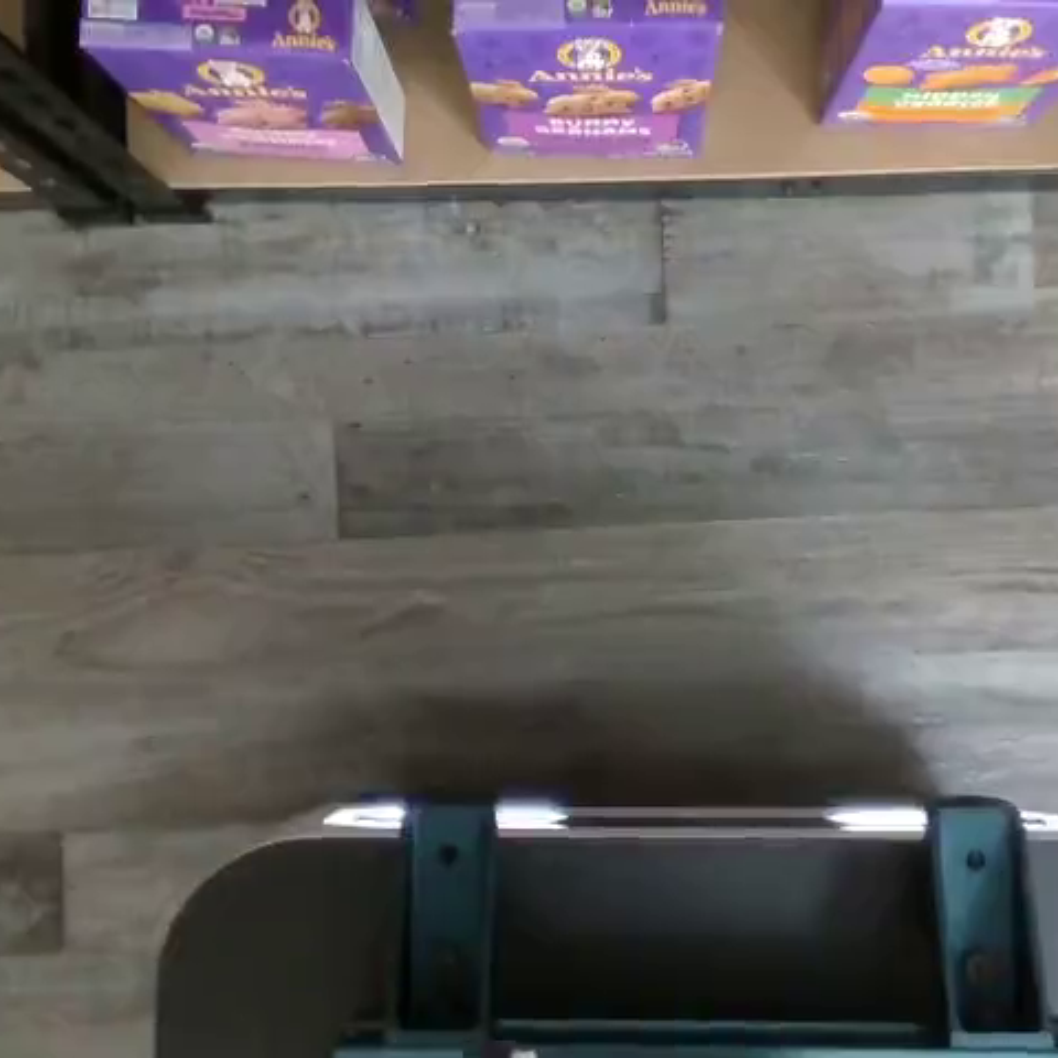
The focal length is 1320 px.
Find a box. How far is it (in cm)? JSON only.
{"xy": [600, 78], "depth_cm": 74.1}
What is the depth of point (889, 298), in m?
0.951
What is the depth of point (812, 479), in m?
0.946
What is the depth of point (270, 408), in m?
0.946
